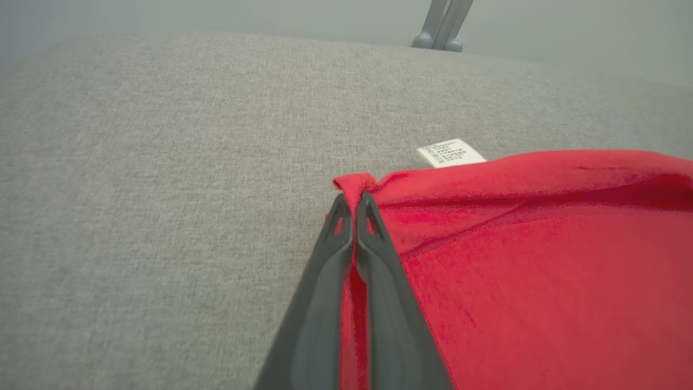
Is the red fabric located at (486, 260) more remote from the camera than pixel (308, 72)? -> no
What's the distance from my viewpoint to pixel (606, 138)? I need it in millimetres. Just the number. -> 218
I'm wondering how far the red fabric located at (486, 260) is from pixel (210, 249). I need it in millimetres. Just the number. -> 144
Compute the depth of pixel (618, 24) in camera coordinates. I need it in millimetres. Just the number. -> 528
How distant is pixel (308, 72) from pixel (606, 138)? I need it in millimetres. Just the number. -> 258
Pixel (538, 50) vs pixel (523, 332): is the first one farther from the camera? -> yes
How far from the camera would you say pixel (216, 221) is? I need it in millimetres. Just the number. -> 137
Does pixel (210, 249) fall at a range of less than 50 millimetres from the camera? -> no
